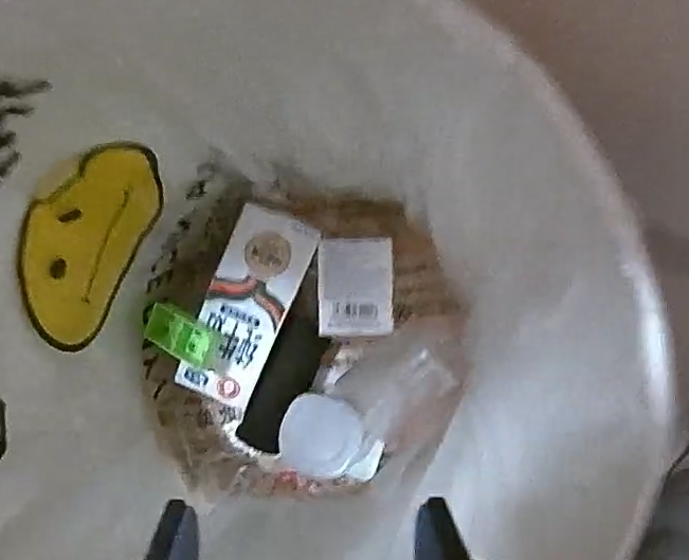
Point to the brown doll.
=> Not found
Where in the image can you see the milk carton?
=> (252, 313)
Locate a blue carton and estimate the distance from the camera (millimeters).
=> Not in view
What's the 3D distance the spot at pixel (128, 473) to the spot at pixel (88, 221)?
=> Approximately 137 millimeters
